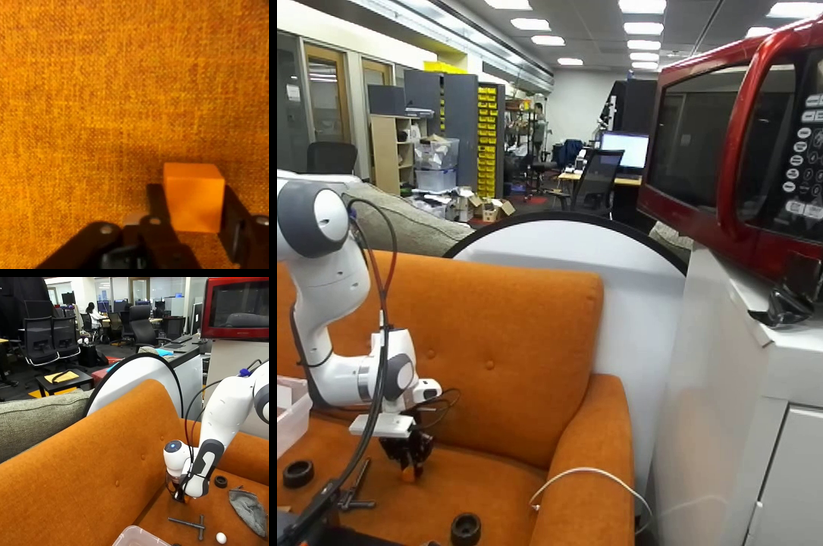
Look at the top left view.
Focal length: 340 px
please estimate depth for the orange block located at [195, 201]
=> about 0.146 m
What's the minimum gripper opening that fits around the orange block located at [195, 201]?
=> about 0.025 m
